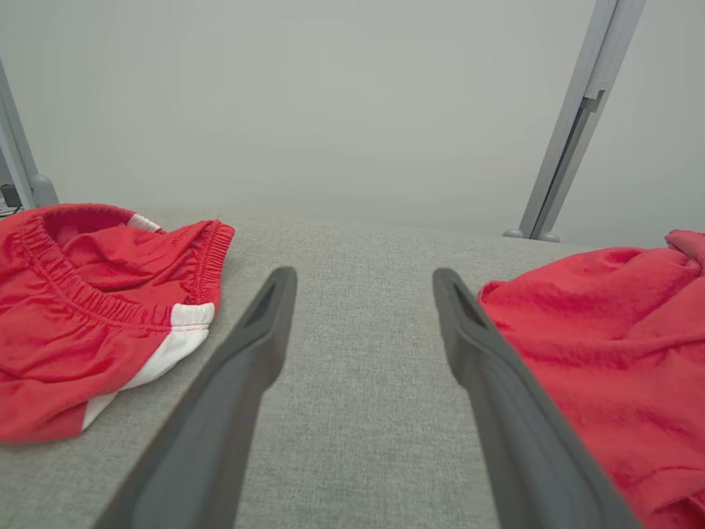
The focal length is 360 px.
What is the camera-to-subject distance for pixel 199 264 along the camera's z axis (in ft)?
0.875

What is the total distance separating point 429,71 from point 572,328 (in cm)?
46.6

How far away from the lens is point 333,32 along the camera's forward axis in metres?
0.535

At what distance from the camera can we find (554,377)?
20.0 cm

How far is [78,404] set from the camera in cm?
17.2

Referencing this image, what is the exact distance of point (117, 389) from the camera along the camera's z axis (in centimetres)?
17.7

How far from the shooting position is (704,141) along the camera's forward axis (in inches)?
21.20

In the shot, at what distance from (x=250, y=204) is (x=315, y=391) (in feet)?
1.898

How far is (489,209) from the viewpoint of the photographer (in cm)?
65.7

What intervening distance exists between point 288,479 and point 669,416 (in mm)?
184

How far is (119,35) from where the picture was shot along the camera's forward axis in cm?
57.5

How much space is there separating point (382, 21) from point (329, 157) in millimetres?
230

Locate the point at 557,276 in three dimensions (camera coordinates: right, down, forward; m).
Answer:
(0.160, 0.010, 0.269)

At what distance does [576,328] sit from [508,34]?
477mm

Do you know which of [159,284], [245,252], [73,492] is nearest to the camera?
[73,492]

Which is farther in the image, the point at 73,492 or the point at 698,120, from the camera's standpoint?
the point at 698,120

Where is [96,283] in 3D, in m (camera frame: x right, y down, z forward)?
(-0.164, 0.013, 0.236)

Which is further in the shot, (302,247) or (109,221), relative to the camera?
(302,247)

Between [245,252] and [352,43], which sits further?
[352,43]

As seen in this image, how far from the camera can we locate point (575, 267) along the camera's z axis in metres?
0.282

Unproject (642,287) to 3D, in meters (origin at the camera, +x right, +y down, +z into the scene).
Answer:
(0.213, 0.017, 0.247)

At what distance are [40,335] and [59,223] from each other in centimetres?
8.7

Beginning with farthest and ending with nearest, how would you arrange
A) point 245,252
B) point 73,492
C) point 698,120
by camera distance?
point 698,120, point 245,252, point 73,492
